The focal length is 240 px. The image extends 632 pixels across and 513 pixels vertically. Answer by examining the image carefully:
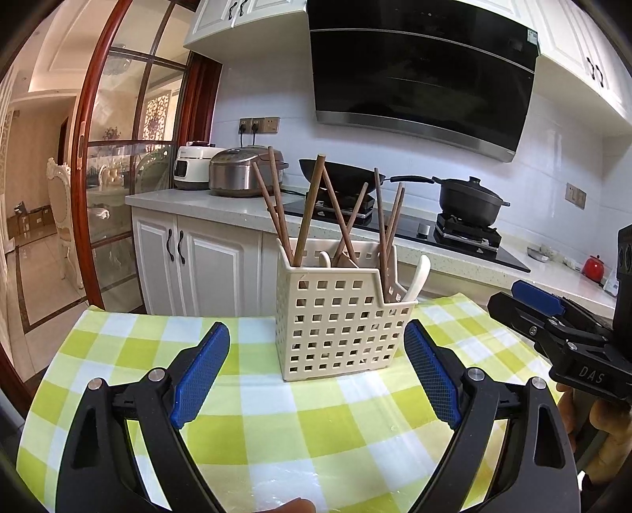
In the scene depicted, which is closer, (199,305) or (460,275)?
(460,275)

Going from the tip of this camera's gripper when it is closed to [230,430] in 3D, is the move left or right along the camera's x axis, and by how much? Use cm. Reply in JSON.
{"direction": "left", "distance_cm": 8.3}

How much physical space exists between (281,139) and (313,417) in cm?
121.6

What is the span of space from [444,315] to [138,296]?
1.56 meters

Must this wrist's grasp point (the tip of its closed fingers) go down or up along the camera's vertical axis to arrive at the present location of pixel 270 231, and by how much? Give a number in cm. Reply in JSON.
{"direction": "up", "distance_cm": 11.0}

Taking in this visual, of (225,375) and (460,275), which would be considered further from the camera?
(460,275)

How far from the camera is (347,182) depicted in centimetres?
72.5

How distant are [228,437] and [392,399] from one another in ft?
0.60

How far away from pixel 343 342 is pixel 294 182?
105.2 cm

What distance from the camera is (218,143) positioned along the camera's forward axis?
124.9 centimetres

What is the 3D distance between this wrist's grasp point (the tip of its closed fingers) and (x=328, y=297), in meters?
0.09

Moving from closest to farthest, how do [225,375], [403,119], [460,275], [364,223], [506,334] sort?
[225,375] < [506,334] < [460,275] < [364,223] < [403,119]

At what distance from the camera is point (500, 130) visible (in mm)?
663

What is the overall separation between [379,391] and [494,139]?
1025 mm

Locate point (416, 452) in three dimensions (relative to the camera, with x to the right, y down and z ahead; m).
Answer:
(0.097, 0.189, 0.169)

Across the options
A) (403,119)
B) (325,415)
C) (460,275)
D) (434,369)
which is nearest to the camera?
(434,369)

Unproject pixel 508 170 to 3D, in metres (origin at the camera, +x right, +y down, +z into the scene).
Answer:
(0.882, -0.420, 0.810)

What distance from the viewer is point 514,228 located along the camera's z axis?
875 millimetres

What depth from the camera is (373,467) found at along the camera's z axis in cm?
15.7

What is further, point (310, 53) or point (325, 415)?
point (310, 53)

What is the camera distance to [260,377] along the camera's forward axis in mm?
253

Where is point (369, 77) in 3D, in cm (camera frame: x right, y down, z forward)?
(20.0, -71.7, 73.6)

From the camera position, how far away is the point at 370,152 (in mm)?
1014

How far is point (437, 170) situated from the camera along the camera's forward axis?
36.91 inches

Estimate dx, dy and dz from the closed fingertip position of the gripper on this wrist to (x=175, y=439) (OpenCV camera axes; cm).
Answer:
(-4.1, 1.6, -8.4)

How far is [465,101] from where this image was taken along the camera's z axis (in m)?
0.65

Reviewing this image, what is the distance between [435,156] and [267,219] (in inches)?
31.81
